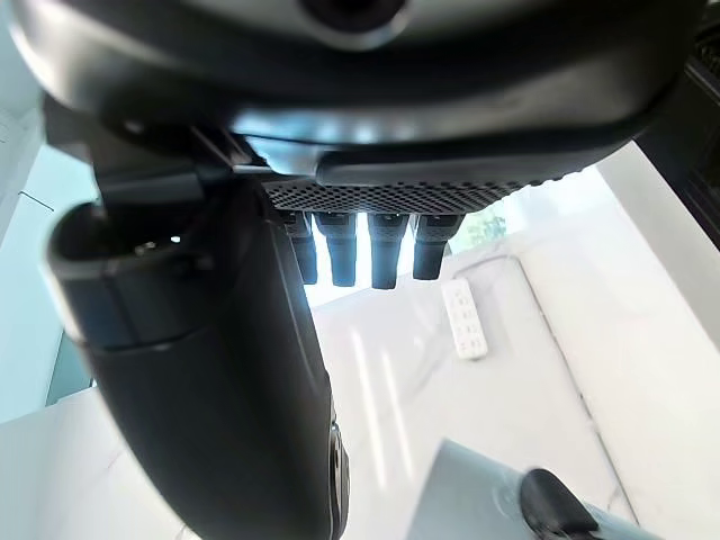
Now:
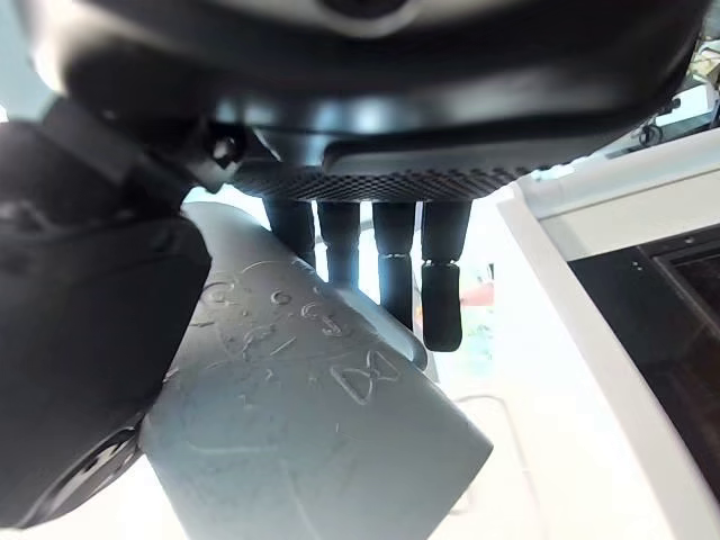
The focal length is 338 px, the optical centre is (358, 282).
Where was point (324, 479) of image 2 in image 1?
out of view
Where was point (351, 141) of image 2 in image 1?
on the gripper
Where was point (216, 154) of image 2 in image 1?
moved
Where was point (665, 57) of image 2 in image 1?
on the gripper
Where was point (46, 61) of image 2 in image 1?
on the gripper
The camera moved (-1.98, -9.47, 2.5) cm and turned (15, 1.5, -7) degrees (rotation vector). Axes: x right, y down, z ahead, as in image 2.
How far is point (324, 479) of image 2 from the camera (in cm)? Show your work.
Match in image 1: out of view, so can't triangulate
Depth by eye ≈ 6.5 cm
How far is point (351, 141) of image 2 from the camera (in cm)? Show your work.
Match in image 1: it moves with the camera, so can't triangulate
Depth by eye ≈ 5.7 cm
